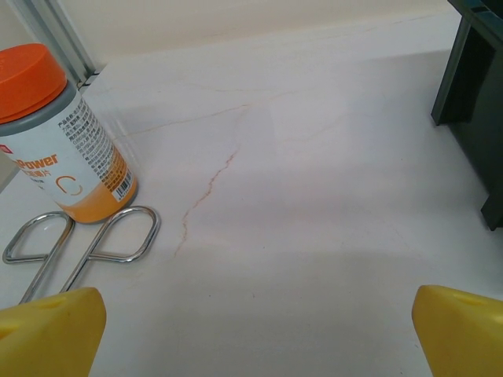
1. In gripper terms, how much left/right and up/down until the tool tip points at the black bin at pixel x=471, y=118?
5.5 inches to the right, 1.1 inches up.
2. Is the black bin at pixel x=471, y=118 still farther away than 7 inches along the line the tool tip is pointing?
Nope.
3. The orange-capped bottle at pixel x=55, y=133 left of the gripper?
Yep.
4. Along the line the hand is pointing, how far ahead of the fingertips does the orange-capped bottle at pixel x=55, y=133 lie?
About 3.9 inches.
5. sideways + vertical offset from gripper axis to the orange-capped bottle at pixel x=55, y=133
4.5 inches to the left, 1.0 inches up.
